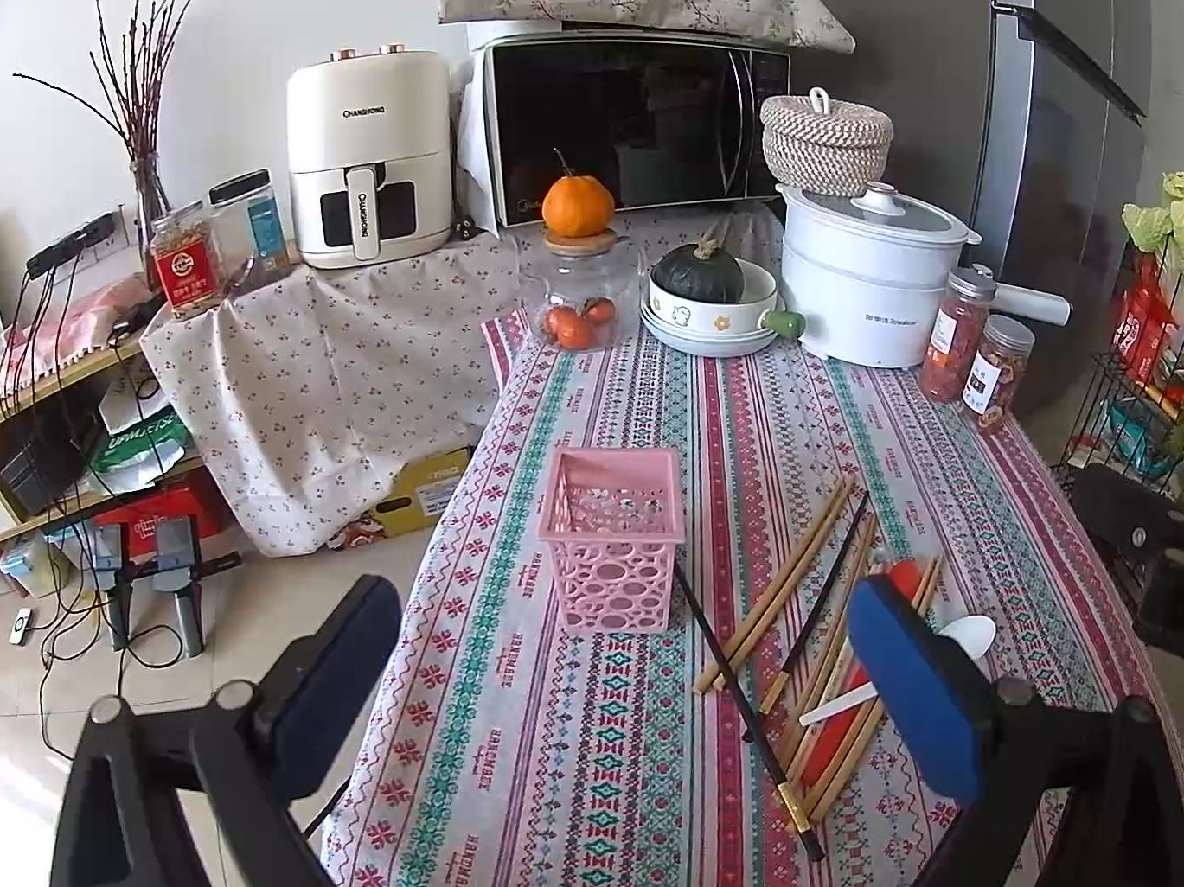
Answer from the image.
Any idea how wide the pink lattice utensil basket is? Tell me briefly.
Close to 2.9 inches.
how long the pink lattice utensil basket in real life
Tell me briefly.
I'd put the pink lattice utensil basket at 4.6 inches.
